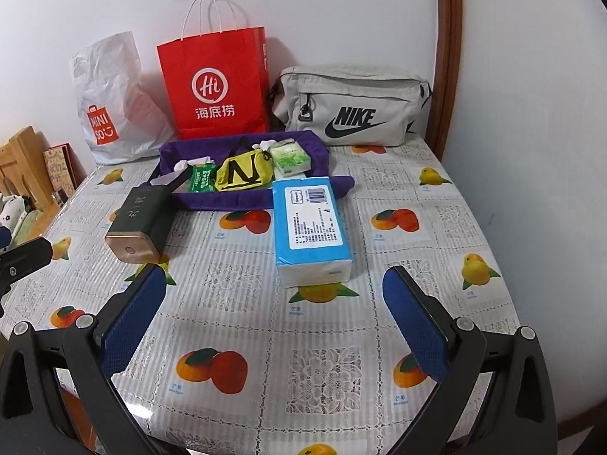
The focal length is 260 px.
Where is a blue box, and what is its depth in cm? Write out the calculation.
Position in the image: (310, 243)
Opposite edges: (274, 234), (342, 228)
Span in the image = sqrt((342 - 274)**2 + (234 - 228)**2) = 68 px
Real span ~ 8.6 cm
Distance from the camera = focal length * real span / span in the image = 260 * 8.6 / 68 = 32.9 cm
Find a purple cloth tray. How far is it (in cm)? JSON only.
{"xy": [216, 147], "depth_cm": 58.9}
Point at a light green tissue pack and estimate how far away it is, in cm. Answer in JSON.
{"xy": [291, 161], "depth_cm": 44.4}
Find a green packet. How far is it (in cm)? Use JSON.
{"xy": [202, 172], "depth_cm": 51.4}
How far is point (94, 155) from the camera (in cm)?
60.3
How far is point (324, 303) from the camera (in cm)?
29.8
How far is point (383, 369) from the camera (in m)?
0.220
